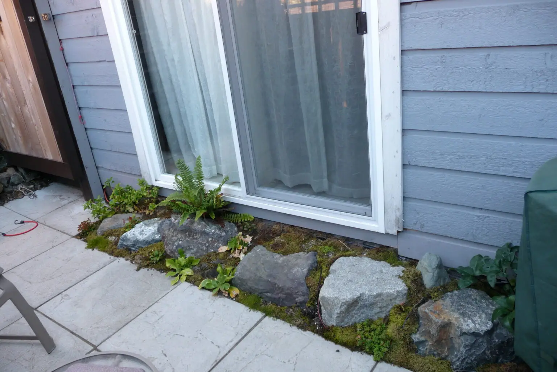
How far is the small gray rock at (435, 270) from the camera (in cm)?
241.6
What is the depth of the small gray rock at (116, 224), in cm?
375.2
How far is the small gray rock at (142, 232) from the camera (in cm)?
340.0
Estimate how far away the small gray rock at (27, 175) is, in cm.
513.7
